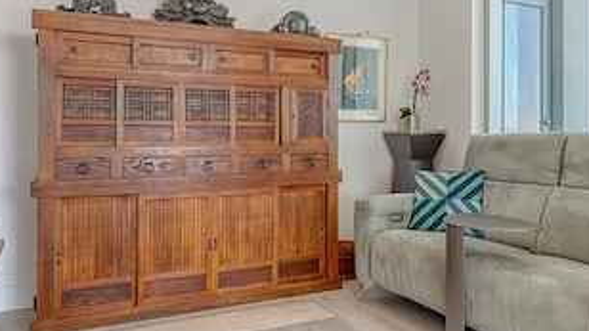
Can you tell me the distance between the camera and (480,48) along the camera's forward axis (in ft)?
12.9

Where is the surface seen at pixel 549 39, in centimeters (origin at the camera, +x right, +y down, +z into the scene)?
(204, -101, 386)

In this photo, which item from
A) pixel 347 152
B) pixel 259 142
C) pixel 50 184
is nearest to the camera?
pixel 50 184

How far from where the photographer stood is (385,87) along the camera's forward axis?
437cm

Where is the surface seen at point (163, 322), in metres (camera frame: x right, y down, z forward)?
(-0.76, 0.91, 2.98)

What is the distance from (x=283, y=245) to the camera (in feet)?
11.2

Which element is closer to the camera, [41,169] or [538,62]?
[41,169]

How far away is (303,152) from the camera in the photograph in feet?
11.3

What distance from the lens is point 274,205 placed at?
337 cm

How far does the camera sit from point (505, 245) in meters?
2.87

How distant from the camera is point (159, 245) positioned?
120 inches

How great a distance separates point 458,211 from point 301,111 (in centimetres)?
123

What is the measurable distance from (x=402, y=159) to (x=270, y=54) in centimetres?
155

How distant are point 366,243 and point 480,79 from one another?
5.68 feet

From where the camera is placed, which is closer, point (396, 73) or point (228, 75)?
point (228, 75)

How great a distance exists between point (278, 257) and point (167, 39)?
1.59m

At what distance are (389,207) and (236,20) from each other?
6.00 feet

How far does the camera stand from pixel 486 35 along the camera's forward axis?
3.90 meters

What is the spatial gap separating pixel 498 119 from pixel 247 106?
80.9 inches

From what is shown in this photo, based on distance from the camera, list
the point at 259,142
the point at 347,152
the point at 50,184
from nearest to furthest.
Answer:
the point at 50,184 → the point at 259,142 → the point at 347,152

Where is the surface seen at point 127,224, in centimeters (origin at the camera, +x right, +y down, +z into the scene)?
(-98, 34, 297)

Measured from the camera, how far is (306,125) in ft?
11.4

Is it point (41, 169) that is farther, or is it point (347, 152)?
point (347, 152)
